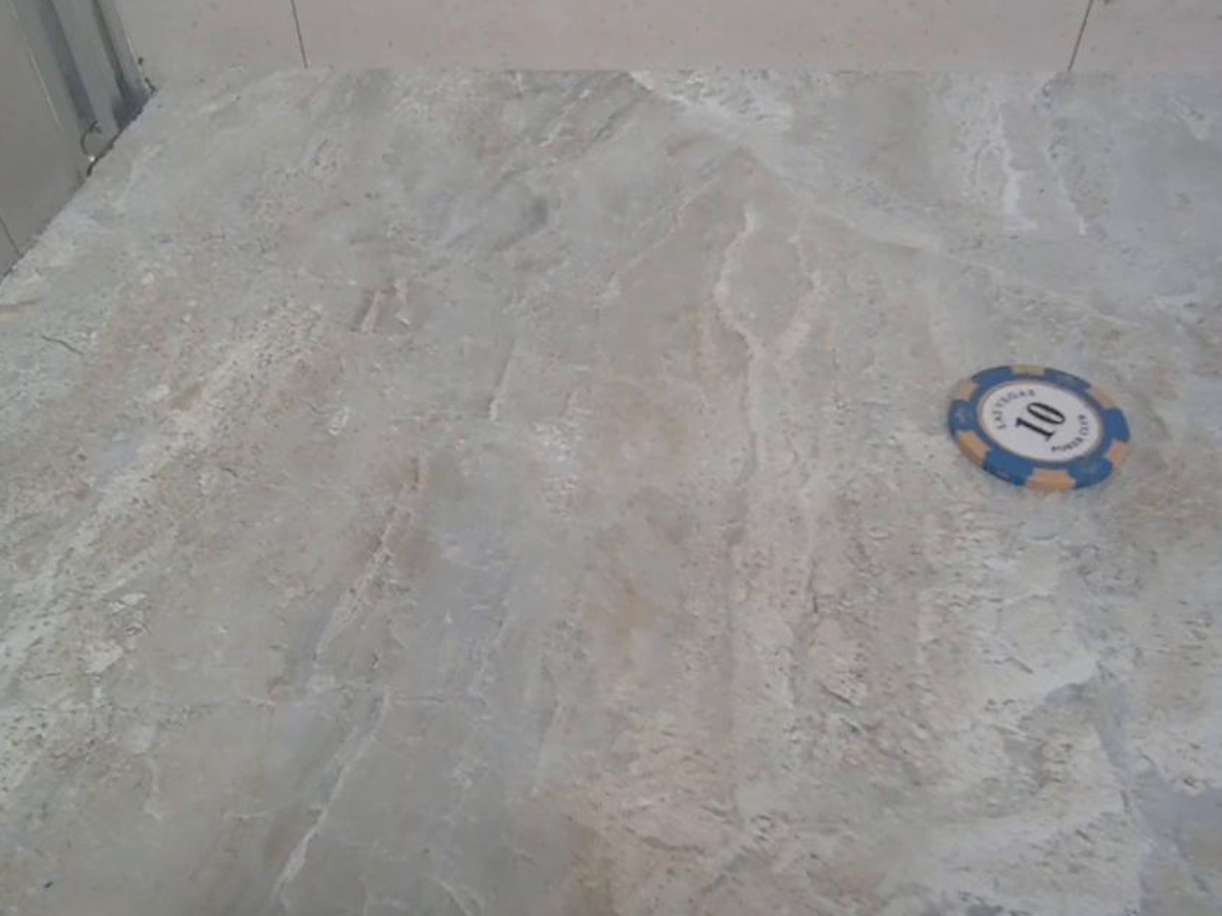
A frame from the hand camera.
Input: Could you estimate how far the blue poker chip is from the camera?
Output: around 0.242 m
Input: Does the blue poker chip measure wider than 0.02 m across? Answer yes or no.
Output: yes
